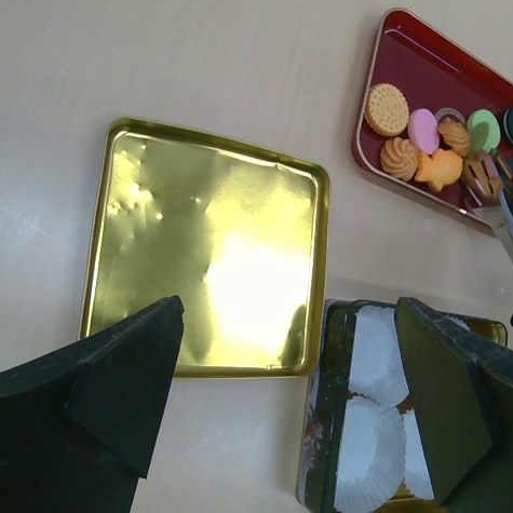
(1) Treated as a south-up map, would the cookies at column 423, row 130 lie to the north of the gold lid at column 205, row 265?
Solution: no
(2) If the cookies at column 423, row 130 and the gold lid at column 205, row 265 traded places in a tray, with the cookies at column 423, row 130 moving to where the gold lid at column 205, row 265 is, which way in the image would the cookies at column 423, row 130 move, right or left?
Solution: left
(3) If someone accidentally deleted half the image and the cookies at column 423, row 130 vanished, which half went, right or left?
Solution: right
